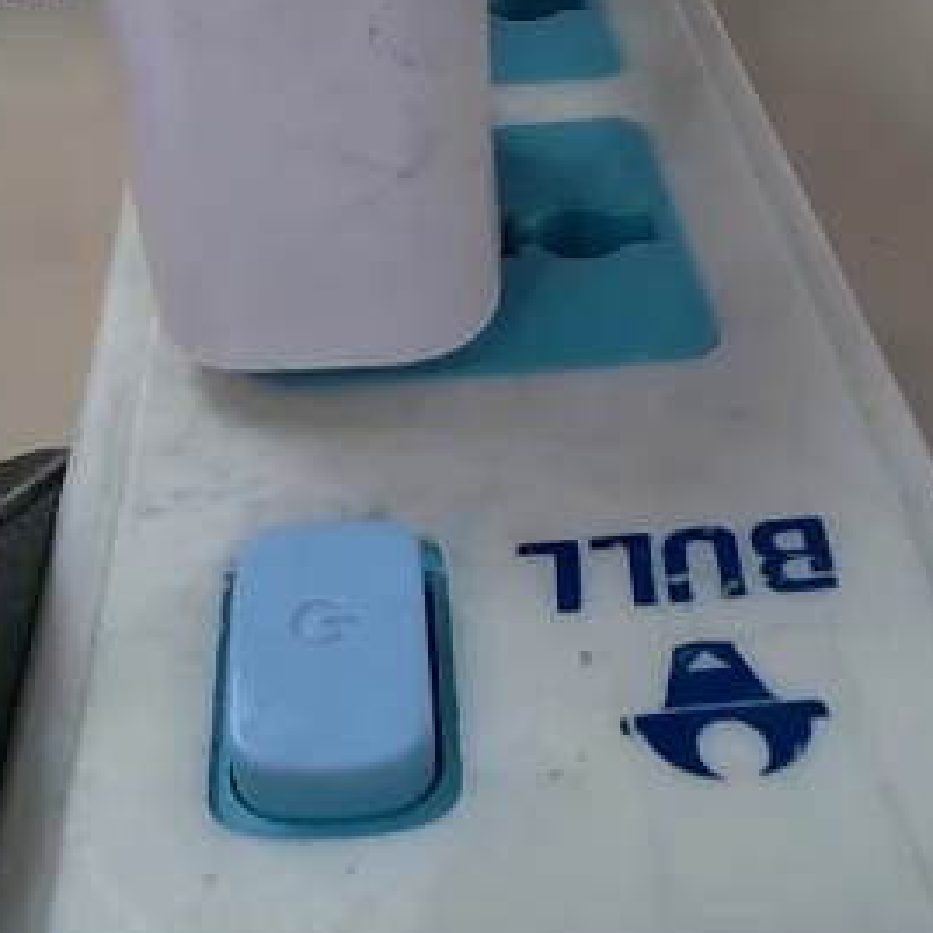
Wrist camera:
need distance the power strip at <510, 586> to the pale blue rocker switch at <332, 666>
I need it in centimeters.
In the real scene, the power strip at <510, 586> and the pale blue rocker switch at <332, 666> are separated by 1.3 centimeters, point to point.
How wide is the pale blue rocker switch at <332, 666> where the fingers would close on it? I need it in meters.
For the pale blue rocker switch at <332, 666>, the width is 0.011 meters.
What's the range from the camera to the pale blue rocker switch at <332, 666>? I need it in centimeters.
Along the camera's viewing axis, the pale blue rocker switch at <332, 666> is 7.0 centimeters out.
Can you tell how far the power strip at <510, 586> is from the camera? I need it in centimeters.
The power strip at <510, 586> appears at a camera distance of 7.8 centimeters.
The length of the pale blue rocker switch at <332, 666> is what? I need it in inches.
The maximum extent of the pale blue rocker switch at <332, 666> is roughly 0.7 inches.
